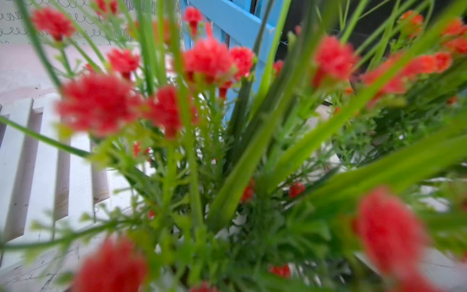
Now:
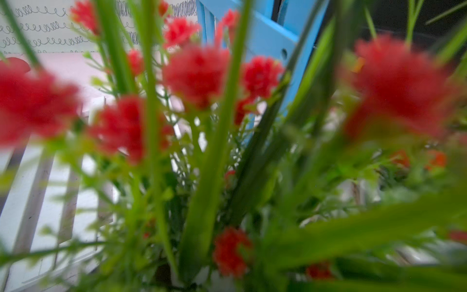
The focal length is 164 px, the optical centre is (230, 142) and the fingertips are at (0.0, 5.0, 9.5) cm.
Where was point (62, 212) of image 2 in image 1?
[54, 196]
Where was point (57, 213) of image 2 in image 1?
[48, 198]
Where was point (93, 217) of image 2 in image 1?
[89, 198]
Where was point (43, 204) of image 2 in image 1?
[32, 190]
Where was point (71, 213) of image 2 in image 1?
[62, 197]
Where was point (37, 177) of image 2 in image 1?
[20, 166]
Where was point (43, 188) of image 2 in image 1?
[28, 176]
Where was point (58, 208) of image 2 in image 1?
[48, 193]
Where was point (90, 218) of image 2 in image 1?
[86, 200]
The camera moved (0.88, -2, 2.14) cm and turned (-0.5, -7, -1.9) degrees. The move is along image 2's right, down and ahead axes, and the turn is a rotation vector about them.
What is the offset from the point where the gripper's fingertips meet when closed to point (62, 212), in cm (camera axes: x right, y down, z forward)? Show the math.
In image 1: (54, 196)
Lens distortion: small
Without the rotation = (54, 196) rotated by (0.5, 7, 1.9) degrees = (91, 184)
Shift in x = 91 - 62 = 29 px
Pixels from centre = 91 - 230 = -139 px
Depth = (focal length · move right - pixels from centre · move ahead) / shift = (164 · 0.88 - (-139) · 2.14) / 29 = (144.32 - (-297.46)) / 29 = 441.78 / 29 = 15.2 cm
Right of the camera ≈ -15.7 cm
Down from the camera ≈ 6.1 cm
Offset = (right, down, depth) - fingertips = (-15.7, 6.1, 15.2) - (0.0, 5.0, 9.5) = (-15.7, 1.1, 5.7) cm
Between the fingers? no
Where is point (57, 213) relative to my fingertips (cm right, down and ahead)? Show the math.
In image 1: (48, 198)
Lens distortion: small
Without the rotation = (48, 198) rotated by (0.5, 7, 1.9) degrees = (86, 185)
Shift in x = 86 - 57 = 29 px
Pixels from centre = 86 - 230 = -144 px
Depth = (focal length · move right - pixels from centre · move ahead) / shift = (164 · 0.88 - (-144) · 2.14) / 29 = (144.32 - (-308.16)) / 29 = 452.48 / 29 = 15.6 cm
Right of the camera ≈ -16.6 cm
Down from the camera ≈ 6.4 cm
Offset = (right, down, depth) - fingertips = (-16.6, 6.4, 15.6) - (0.0, 5.0, 9.5) = (-16.6, 1.4, 6.1) cm
Between the fingers? no
